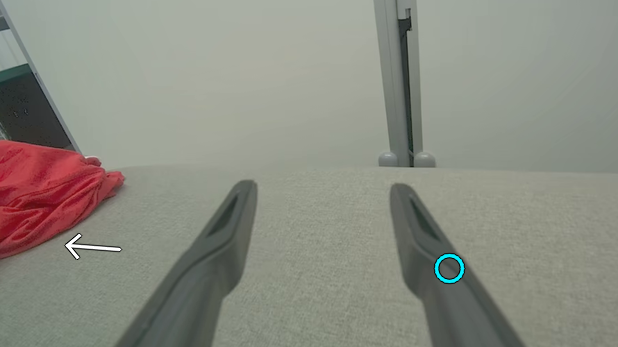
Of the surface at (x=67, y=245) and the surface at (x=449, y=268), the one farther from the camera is the surface at (x=67, y=245).
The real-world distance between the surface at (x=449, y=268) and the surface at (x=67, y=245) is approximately 42 centimeters.
